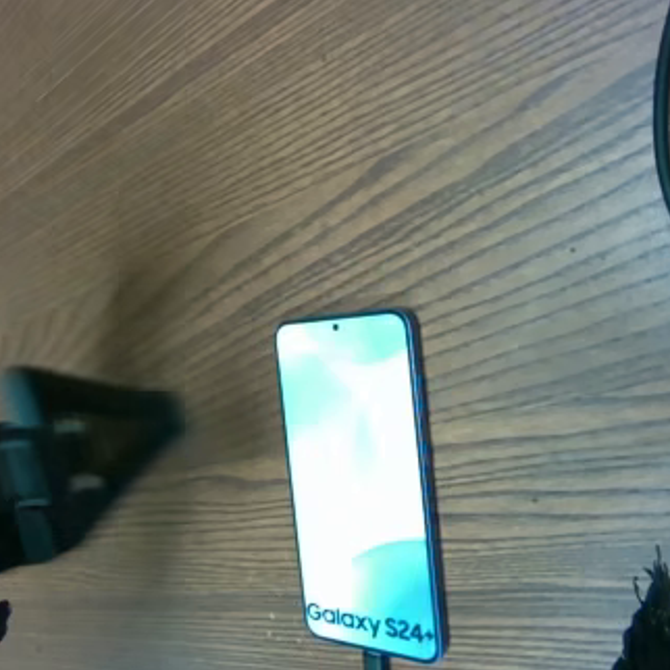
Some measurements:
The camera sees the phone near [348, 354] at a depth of 12 inches.
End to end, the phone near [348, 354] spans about 6 inches.
